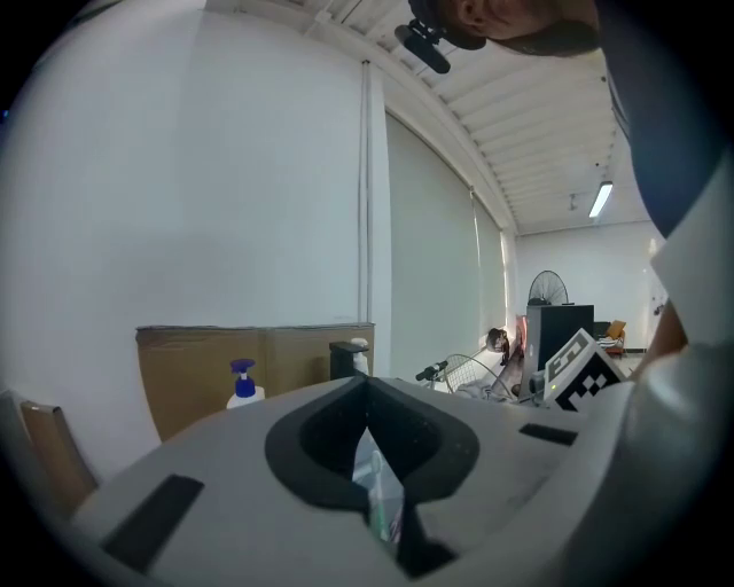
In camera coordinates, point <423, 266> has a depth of 113.3 cm.
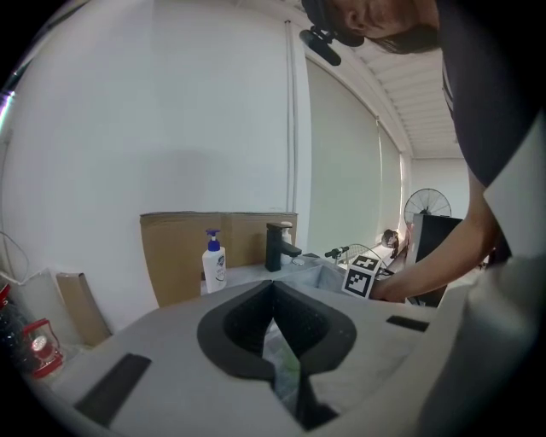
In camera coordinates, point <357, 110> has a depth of 117.6 cm.
